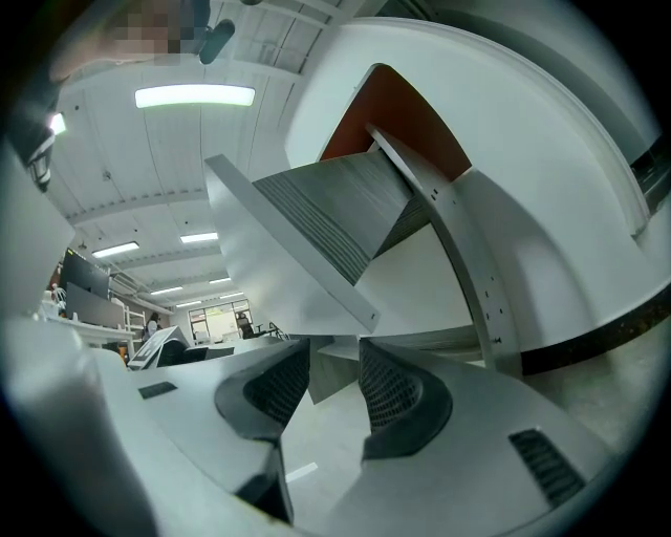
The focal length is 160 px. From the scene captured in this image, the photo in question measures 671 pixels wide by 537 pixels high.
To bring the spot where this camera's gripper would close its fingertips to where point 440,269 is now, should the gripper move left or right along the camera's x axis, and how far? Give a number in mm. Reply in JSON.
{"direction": "right", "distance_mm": 125}

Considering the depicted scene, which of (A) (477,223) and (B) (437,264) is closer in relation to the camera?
(B) (437,264)

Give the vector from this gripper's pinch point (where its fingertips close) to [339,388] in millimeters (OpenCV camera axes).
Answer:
(31, 652, 662)

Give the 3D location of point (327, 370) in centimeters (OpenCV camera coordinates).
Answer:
(-4.0, 59.2, 78.9)

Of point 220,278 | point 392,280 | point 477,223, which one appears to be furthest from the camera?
point 220,278

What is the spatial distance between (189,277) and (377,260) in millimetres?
6404

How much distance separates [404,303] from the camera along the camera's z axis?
20.4cm

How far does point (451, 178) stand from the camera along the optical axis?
0.399 meters

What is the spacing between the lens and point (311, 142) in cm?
108.4

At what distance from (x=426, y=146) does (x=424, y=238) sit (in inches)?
9.69

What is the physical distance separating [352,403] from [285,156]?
9.903 feet

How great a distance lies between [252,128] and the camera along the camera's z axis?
5.152ft

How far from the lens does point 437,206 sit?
0.157m

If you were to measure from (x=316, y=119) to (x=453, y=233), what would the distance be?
142.9 centimetres

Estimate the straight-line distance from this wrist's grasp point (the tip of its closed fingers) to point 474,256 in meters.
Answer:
0.218

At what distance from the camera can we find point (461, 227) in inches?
7.58

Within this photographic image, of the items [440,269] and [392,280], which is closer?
[440,269]

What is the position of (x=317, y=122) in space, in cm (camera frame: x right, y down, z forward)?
(-13.7, -110.8, 98.1)

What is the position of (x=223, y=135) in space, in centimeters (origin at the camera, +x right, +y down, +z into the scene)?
(-146.4, -170.4, 148.3)

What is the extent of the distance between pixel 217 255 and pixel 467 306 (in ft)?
16.355

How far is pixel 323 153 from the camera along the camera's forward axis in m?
0.226

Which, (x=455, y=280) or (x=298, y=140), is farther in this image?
(x=298, y=140)

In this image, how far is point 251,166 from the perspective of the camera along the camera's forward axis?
2.120 meters

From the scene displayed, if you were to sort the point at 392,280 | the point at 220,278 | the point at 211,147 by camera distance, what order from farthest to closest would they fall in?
the point at 220,278, the point at 211,147, the point at 392,280

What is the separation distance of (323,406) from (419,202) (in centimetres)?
93.9

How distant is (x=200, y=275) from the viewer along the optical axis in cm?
443.2

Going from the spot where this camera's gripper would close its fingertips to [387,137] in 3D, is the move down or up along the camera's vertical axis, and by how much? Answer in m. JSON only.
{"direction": "up", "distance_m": 0.241}
